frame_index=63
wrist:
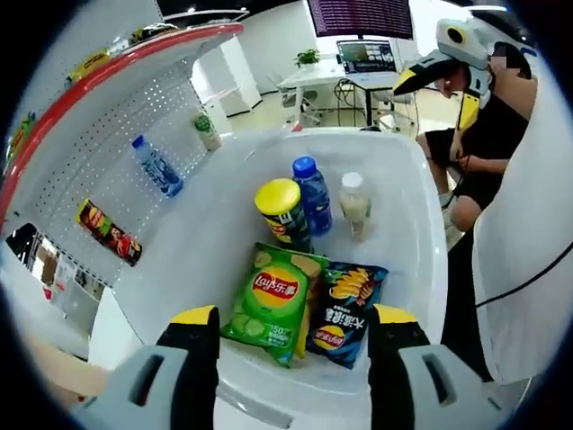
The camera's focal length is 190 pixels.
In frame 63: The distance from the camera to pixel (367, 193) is twelve inches.
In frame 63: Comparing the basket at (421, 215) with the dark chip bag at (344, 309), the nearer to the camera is the basket.
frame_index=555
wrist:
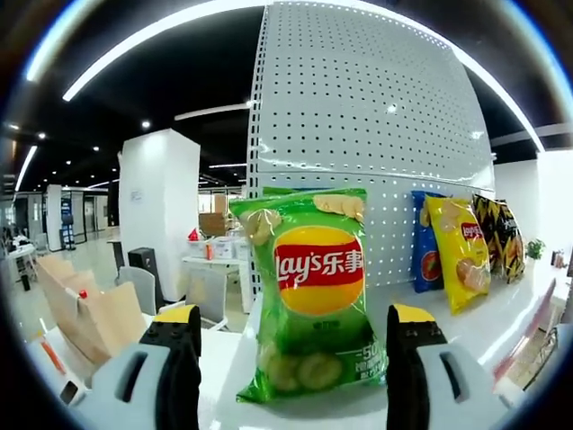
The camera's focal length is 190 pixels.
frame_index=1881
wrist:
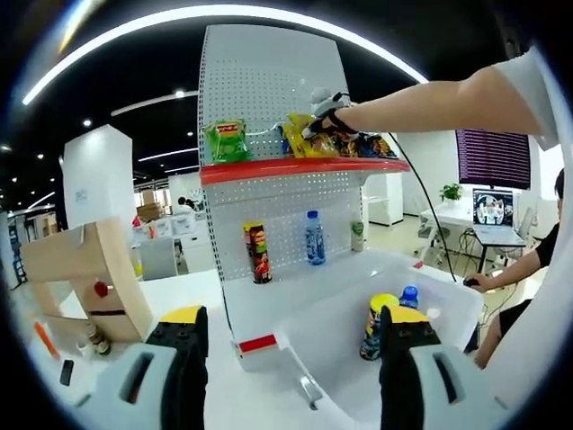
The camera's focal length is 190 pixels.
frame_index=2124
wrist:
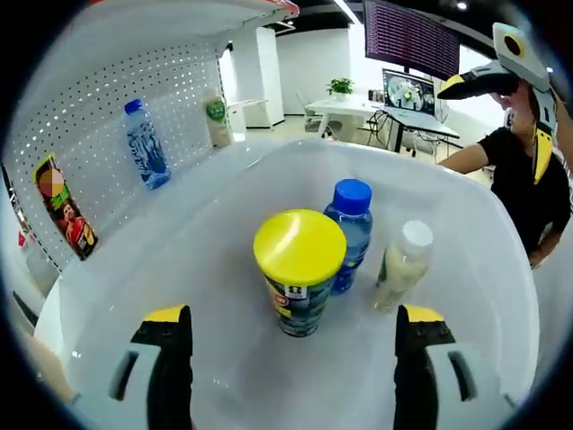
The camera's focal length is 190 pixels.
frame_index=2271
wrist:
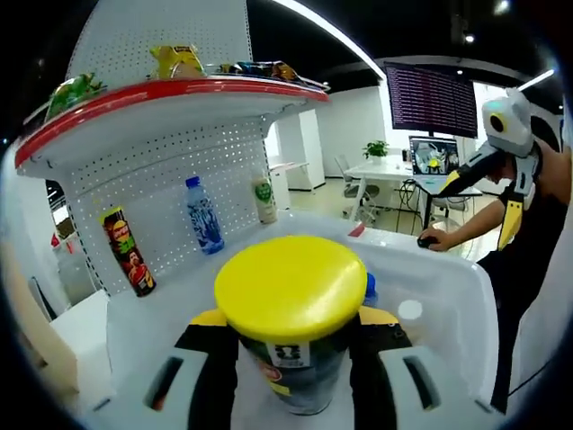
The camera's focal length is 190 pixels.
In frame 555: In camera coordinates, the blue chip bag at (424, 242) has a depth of eleven inches.
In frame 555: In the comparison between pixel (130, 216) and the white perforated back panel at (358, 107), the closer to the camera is the white perforated back panel at (358, 107).
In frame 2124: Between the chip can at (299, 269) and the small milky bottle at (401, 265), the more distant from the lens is the small milky bottle.
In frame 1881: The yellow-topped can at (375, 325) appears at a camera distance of fourteen inches.
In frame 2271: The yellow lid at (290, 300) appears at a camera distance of three inches.
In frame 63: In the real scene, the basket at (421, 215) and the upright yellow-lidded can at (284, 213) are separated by seven inches, point to point.
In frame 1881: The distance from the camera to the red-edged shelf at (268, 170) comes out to sixteen inches.
